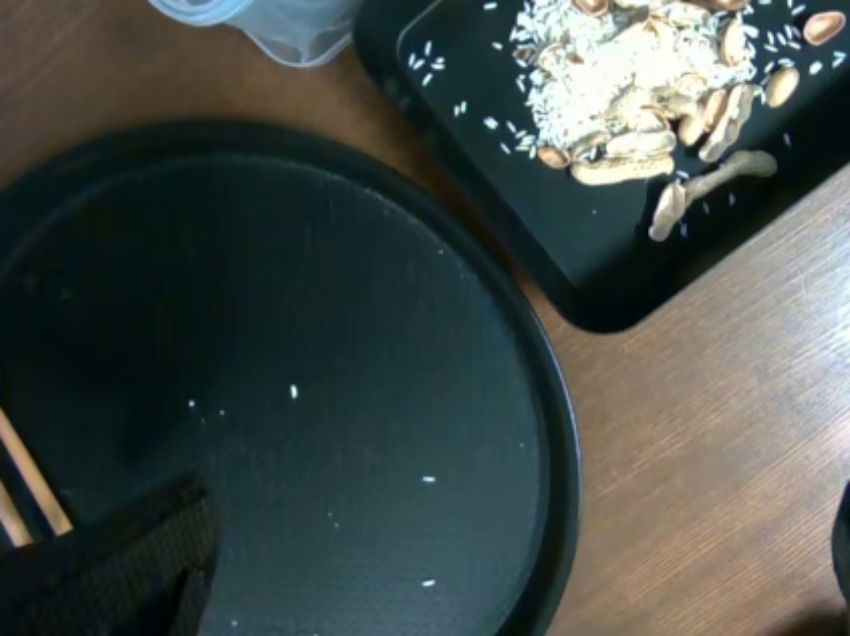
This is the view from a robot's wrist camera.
How long is a straight line from the fingertips to the black rectangular tray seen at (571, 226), in m?
=> about 0.238 m
